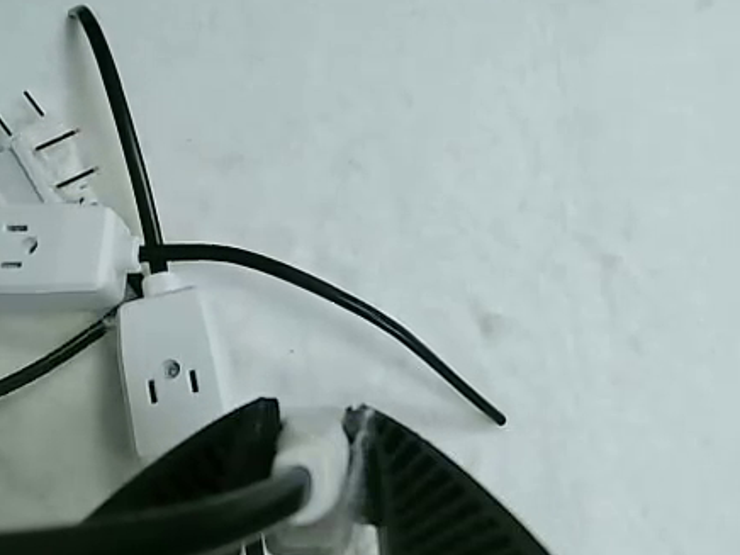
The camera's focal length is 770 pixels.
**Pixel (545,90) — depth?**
It's 28.4 centimeters away.

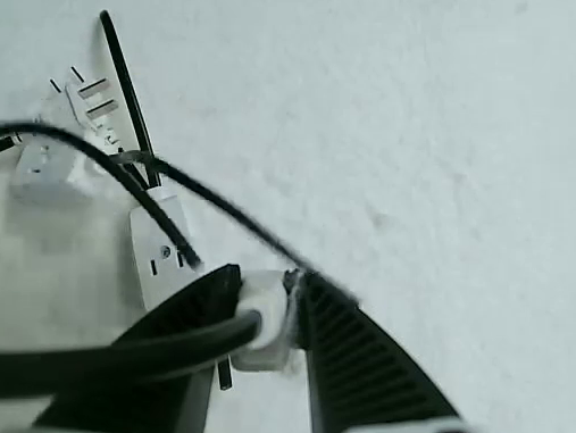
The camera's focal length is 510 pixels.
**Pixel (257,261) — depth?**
It's 23.9 centimeters away.

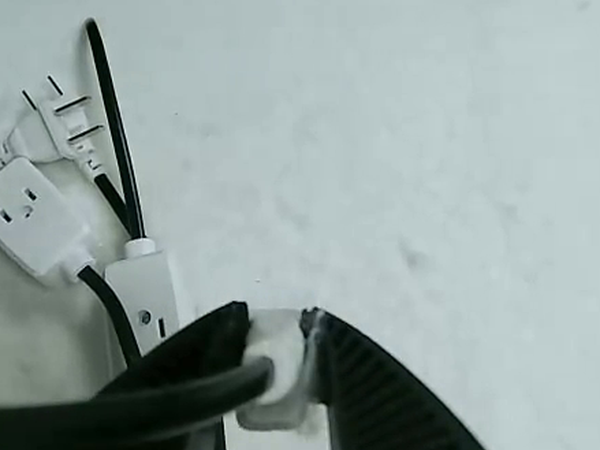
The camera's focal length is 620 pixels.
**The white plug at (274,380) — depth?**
It's 12.0 centimeters away.

